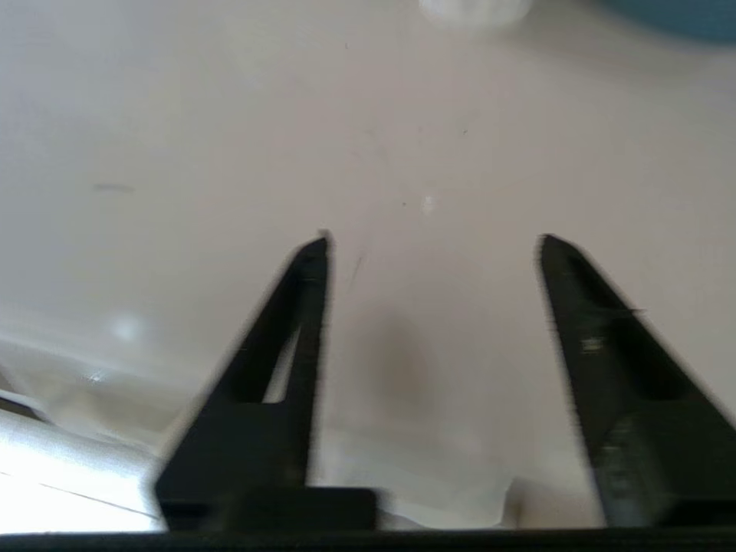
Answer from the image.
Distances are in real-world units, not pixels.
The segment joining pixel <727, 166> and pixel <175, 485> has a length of 20.3 centimeters.
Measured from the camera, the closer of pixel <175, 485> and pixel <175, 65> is pixel <175, 485>.
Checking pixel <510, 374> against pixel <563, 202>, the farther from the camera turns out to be pixel <563, 202>.
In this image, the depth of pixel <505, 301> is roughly 15.4 centimeters.
